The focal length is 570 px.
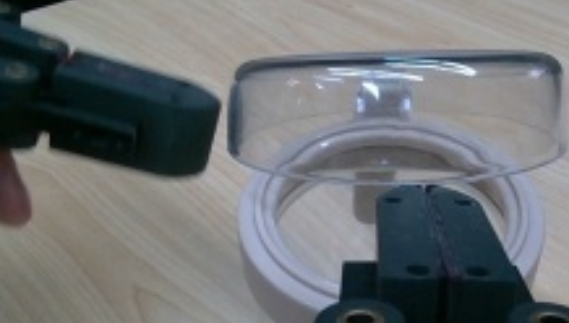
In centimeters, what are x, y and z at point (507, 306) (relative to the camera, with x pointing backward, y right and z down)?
(-7.5, 3.1, 2.0)

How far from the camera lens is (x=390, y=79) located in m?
0.115

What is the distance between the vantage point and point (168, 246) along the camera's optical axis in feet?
0.892

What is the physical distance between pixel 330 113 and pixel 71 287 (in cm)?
18.0

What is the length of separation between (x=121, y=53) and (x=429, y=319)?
15.54 inches

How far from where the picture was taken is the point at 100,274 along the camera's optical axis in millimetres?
261

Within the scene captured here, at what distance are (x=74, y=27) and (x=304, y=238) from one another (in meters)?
0.372

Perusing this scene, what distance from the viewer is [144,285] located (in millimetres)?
253

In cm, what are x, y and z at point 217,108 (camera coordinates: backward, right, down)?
(-15.2, -1.6, -1.3)

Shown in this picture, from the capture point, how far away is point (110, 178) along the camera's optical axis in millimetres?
316

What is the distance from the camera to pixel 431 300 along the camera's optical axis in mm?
77

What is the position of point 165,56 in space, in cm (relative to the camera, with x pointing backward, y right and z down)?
(-42.7, -8.1, -7.4)

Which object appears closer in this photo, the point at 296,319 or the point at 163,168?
the point at 296,319

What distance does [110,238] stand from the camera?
0.280 m

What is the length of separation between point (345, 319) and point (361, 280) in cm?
1.7

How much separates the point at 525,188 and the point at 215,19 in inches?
14.72

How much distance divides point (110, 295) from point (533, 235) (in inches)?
7.31

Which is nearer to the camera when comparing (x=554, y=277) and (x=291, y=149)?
(x=291, y=149)

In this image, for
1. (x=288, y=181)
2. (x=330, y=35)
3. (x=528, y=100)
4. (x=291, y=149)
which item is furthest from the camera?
(x=330, y=35)

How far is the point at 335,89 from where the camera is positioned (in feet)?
0.399

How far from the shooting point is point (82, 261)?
0.269 metres

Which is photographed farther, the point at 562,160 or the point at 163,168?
the point at 562,160

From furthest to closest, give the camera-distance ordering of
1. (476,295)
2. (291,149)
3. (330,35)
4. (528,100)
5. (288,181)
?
(330,35)
(288,181)
(291,149)
(528,100)
(476,295)
